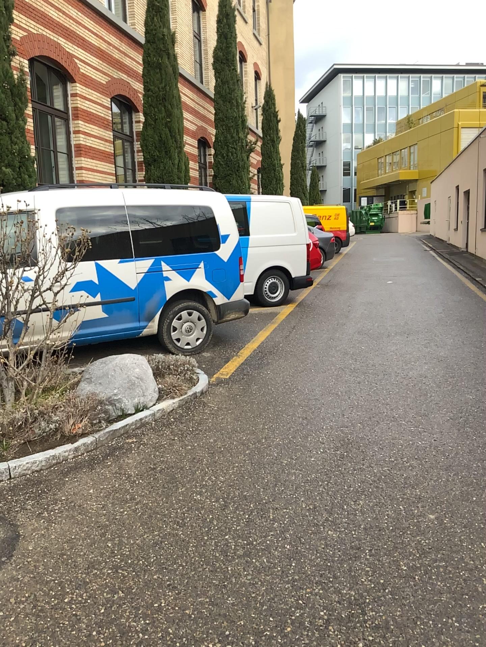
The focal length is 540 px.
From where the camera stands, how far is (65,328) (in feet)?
13.4

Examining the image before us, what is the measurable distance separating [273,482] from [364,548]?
29.3 inches

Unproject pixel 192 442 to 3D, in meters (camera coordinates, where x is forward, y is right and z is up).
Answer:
(3.72, -0.34, -0.87)

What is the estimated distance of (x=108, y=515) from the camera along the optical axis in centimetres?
281

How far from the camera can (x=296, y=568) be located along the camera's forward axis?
2.38 metres

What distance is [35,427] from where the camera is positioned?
3.53 metres

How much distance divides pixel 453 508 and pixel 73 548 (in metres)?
1.92

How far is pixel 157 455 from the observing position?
3525 millimetres

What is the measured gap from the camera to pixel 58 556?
2.48m

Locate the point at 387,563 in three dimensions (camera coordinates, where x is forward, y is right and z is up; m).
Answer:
(2.40, 0.65, -1.10)

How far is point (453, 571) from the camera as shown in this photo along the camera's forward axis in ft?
7.70

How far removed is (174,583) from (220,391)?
2.47 meters

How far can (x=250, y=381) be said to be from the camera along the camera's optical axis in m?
4.91

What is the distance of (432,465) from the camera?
10.8ft

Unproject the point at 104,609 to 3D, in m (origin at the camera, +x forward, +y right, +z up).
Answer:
(2.14, -0.55, -1.17)

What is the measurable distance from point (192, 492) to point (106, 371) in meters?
1.46

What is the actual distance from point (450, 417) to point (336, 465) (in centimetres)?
119

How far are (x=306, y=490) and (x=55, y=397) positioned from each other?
1.90 metres
